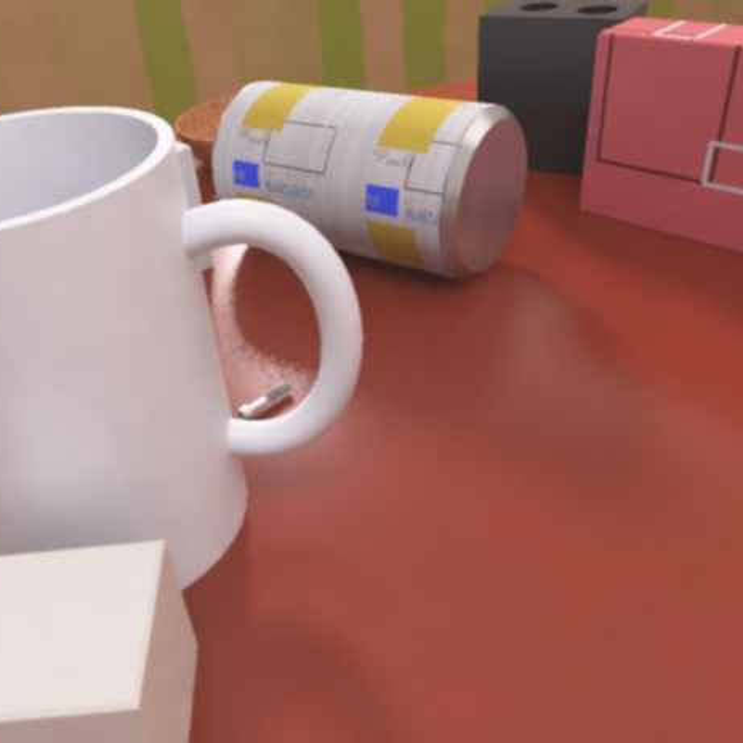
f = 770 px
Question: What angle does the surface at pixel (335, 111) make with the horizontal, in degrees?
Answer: 23

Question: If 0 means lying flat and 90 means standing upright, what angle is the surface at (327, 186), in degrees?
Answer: 77

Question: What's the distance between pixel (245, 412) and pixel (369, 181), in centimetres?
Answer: 10.3

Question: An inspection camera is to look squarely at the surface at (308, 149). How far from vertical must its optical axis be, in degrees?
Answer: 55

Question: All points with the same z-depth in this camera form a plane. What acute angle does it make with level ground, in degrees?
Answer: 55

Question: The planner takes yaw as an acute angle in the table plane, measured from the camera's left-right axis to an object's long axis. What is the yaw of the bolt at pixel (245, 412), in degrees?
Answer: 47

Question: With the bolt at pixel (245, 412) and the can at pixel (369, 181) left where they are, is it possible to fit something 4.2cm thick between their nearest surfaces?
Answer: yes

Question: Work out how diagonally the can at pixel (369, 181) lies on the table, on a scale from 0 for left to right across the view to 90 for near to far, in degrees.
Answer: 34

